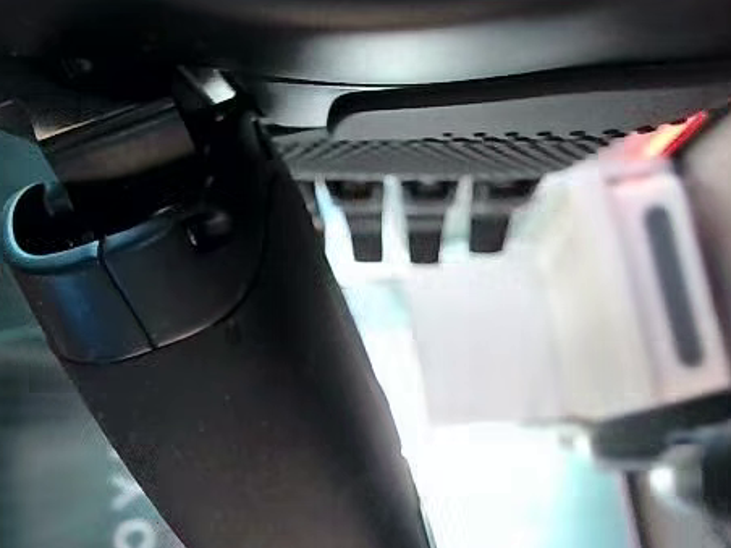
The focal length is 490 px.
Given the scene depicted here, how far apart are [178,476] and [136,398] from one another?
1.3cm

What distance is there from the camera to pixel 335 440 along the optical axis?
66 millimetres

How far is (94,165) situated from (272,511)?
0.050 meters

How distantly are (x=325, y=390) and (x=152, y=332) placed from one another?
2.3 cm

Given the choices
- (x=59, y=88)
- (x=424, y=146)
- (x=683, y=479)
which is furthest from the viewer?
(x=683, y=479)

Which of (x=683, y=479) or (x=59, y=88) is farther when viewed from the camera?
(x=683, y=479)

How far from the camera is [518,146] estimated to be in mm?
73

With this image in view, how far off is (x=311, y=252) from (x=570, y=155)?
4.2cm

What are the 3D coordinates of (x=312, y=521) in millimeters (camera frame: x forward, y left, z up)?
(68, 8, -36)

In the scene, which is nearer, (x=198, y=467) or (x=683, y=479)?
(x=198, y=467)

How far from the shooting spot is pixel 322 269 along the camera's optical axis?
67mm

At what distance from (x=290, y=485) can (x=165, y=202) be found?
0.041 m

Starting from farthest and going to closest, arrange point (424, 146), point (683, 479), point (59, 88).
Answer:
point (683, 479), point (424, 146), point (59, 88)

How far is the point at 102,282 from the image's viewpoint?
2.18 inches

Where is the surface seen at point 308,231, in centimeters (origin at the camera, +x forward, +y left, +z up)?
(6.6, 0.8, 0.5)

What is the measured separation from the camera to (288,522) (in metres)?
0.068

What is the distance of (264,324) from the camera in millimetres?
61

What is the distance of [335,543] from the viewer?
69 millimetres

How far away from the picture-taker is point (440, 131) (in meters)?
0.067

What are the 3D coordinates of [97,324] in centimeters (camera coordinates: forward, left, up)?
(5.7, 3.1, -0.6)

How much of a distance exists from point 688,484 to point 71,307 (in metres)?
0.189

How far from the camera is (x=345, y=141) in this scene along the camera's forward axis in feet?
0.238
